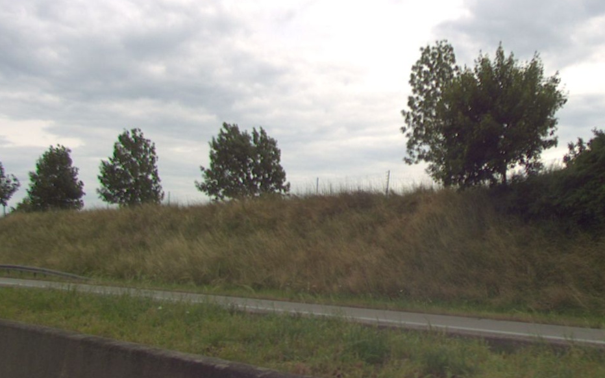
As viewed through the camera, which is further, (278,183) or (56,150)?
(56,150)

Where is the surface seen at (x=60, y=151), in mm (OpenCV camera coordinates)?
(-24956, -3753, 70371)

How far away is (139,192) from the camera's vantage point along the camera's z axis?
5649cm

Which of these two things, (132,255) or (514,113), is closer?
(514,113)

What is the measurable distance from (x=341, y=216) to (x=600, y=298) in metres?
15.1

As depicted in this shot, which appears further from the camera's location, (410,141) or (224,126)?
(224,126)

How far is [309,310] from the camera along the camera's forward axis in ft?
59.1

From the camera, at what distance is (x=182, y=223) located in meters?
42.1

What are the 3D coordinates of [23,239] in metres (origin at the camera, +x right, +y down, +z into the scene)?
(-22.96, 4.20, 55.80)

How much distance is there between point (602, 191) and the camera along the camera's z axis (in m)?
20.4

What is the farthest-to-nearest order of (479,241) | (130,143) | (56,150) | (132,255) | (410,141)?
(56,150) > (130,143) > (132,255) > (410,141) > (479,241)

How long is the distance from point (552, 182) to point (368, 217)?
373 inches

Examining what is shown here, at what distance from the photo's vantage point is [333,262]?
1085 inches

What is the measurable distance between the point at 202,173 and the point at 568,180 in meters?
30.0

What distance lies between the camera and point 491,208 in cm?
2555

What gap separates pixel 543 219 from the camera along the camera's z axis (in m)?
23.3

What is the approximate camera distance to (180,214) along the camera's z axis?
147 ft

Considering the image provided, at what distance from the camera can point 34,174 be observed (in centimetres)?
7008

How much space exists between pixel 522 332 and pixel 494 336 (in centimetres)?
95

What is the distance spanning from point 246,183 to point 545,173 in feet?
82.8

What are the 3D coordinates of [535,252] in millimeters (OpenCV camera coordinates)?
(7983, 2130, 21507)

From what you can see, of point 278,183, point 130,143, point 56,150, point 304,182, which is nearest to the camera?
point 304,182

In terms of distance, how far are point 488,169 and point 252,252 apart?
41.9 feet
